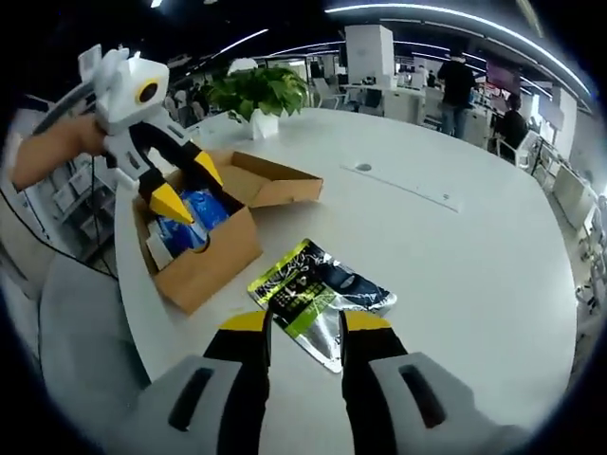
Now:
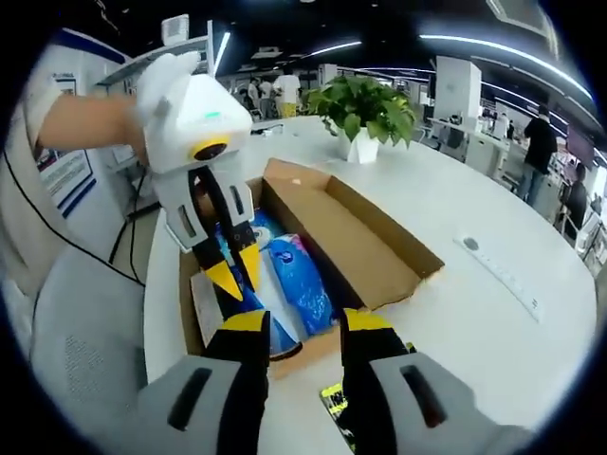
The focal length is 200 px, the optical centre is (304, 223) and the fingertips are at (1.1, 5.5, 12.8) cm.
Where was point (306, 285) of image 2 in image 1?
[216, 214]
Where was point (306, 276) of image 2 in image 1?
[215, 209]
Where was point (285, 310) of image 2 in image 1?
[203, 229]
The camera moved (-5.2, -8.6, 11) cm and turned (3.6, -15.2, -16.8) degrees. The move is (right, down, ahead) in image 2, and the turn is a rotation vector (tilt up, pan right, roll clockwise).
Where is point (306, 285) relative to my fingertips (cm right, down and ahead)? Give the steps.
Match in image 1: (216, 214)
Lens distortion: too large to triangulate
Depth by eye ~ 19.4 cm
Right of the camera ~ 0.2 cm
Down from the camera ~ 6.2 cm
Offset = (right, down, depth) - fingertips = (0.2, 6.2, 19.4) - (1.1, 5.5, 12.8) = (-0.9, 0.7, 6.6) cm
Would the fingertips close on that exact spot? no
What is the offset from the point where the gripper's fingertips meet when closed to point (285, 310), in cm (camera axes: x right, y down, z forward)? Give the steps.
Match in image 1: (203, 229)
Lens distortion: too large to triangulate
Depth by eye ~ 17.7 cm
Right of the camera ~ -1.8 cm
Down from the camera ~ 8.3 cm
Offset = (right, down, depth) - fingertips = (-1.8, 8.3, 17.7) - (1.1, 5.5, 12.8) = (-2.9, 2.8, 4.9) cm
Would the fingertips close on that exact spot? no
